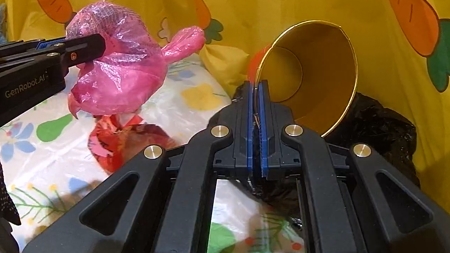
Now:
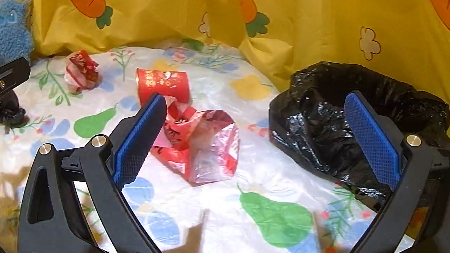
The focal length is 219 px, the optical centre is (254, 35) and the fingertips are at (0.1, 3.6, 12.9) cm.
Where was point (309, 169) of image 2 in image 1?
[243, 191]
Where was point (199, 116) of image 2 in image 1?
[127, 129]
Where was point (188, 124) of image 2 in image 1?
[116, 136]
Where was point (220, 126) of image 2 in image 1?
[155, 139]
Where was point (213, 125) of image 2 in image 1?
[147, 138]
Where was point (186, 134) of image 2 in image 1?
[117, 146]
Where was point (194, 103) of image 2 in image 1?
[142, 112]
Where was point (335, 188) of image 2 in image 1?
[266, 215]
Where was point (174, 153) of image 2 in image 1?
[108, 163]
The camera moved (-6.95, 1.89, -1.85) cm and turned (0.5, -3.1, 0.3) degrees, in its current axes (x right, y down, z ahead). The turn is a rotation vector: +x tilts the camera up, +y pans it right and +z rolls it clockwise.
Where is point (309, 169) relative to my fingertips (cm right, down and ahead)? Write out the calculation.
Match in image 1: (243, 191)
Lens distortion: too large to triangulate
Estimated depth: about 22.2 cm
Right of the camera: about 6.7 cm
Down from the camera: about 16.2 cm
From the fingertips = (right, down, depth) - fingertips = (6.7, 16.2, 22.2) - (0.1, 3.6, 12.9) = (6.6, 12.6, 9.3) cm
Between the fingers? no
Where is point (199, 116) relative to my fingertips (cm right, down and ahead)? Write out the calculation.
Match in image 1: (127, 129)
Lens distortion: too large to triangulate
Estimated depth: about 21.8 cm
Right of the camera: about -5.9 cm
Down from the camera: about 8.7 cm
From the fingertips = (right, down, depth) - fingertips = (-5.9, 8.7, 21.8) - (0.1, 3.6, 12.9) = (-6.0, 5.1, 8.9) cm
Between the fingers? no
